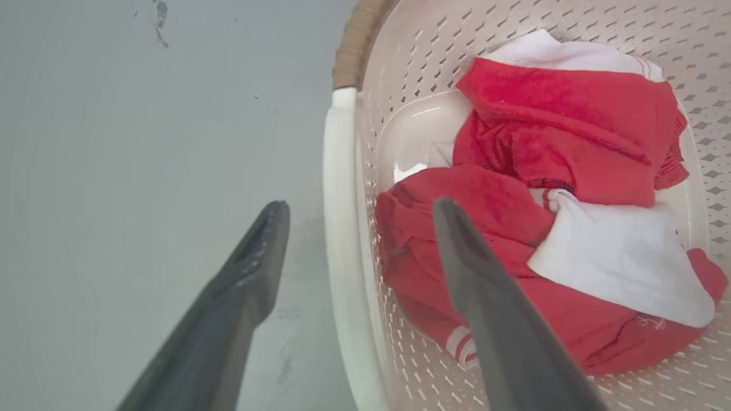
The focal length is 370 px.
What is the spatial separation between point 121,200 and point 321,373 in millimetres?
215

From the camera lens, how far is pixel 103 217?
302 millimetres

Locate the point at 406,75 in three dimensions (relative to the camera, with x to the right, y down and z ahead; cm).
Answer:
(2.5, -7.8, 21.8)

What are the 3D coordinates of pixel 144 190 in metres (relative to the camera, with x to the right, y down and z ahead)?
(-0.181, -0.012, 0.301)

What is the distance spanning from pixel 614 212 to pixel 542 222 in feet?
0.147

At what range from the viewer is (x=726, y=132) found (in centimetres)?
25.2

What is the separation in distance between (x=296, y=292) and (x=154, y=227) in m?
0.128

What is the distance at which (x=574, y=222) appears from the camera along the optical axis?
209 mm

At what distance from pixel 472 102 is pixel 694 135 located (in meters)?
0.184

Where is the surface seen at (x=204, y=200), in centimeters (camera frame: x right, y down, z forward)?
(-13.0, -0.4, 29.9)

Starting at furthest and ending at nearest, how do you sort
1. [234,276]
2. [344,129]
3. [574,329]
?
1. [574,329]
2. [344,129]
3. [234,276]

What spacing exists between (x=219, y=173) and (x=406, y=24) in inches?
7.94

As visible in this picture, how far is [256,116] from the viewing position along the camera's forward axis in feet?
0.975

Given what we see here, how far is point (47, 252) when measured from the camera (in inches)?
11.92

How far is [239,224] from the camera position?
0.297 metres

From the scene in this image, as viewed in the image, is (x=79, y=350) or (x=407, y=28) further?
(x=79, y=350)

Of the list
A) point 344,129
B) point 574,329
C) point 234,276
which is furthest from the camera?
point 574,329

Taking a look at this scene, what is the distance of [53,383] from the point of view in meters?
0.299

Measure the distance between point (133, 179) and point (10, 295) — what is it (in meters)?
0.145

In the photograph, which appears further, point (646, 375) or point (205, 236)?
point (205, 236)

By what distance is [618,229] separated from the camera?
219 mm

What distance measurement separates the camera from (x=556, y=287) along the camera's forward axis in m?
0.222

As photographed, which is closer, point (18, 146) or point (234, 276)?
point (234, 276)
